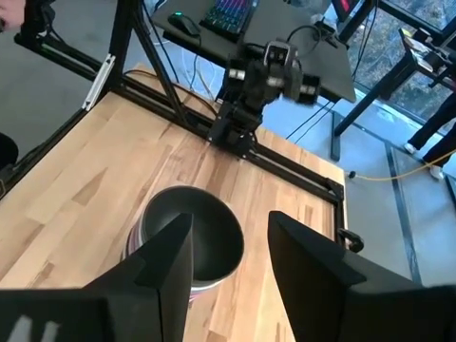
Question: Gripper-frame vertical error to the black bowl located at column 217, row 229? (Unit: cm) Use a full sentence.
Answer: In the tool frame, the up-or-down offset from the tool line to the black bowl is 19.4 cm down.

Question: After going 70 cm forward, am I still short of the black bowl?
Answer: No

